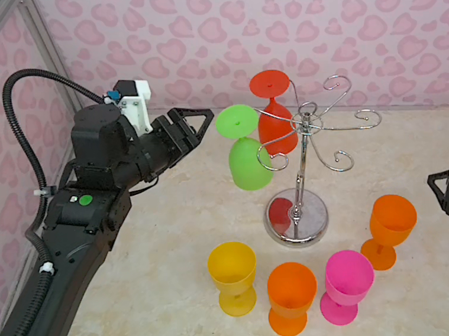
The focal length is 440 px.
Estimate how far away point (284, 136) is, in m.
0.743
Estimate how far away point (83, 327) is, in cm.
86.0
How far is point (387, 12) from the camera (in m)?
1.036
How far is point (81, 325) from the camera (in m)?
0.861
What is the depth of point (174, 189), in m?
1.071
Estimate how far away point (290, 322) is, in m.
0.860
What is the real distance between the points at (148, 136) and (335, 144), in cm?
60.8
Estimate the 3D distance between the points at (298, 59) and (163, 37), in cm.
34.2
